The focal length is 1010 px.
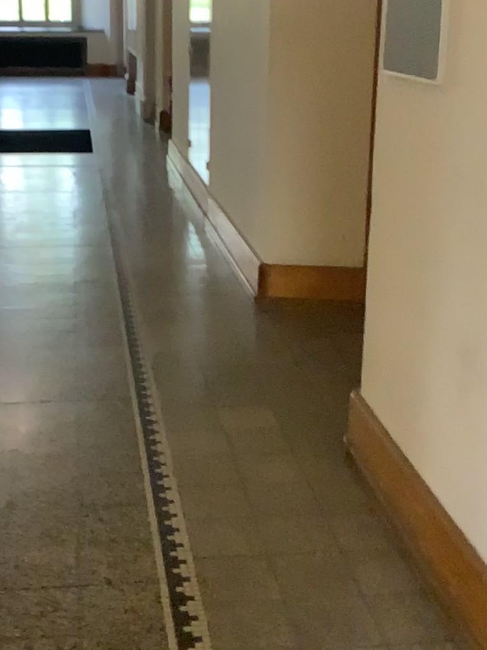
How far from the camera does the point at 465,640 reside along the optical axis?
2382 millimetres

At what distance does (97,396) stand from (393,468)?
1.28 m

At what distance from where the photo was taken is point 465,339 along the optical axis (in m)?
2.39

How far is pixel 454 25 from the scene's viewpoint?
237 cm

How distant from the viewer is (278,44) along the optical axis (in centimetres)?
449

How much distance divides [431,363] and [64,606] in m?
1.09

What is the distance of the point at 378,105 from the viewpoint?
3015mm

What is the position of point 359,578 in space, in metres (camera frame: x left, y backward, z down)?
(-0.29, -2.66, 0.64)

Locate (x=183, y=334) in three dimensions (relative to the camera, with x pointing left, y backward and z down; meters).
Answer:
(0.26, -4.42, 0.04)

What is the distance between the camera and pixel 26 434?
11.2ft

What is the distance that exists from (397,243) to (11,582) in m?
1.40

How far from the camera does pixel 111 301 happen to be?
4.85 metres

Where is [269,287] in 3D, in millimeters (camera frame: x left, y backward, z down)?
(-123, -4907, -185)

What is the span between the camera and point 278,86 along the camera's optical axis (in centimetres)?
456

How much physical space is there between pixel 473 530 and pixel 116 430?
1428mm

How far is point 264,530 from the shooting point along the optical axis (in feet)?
9.41
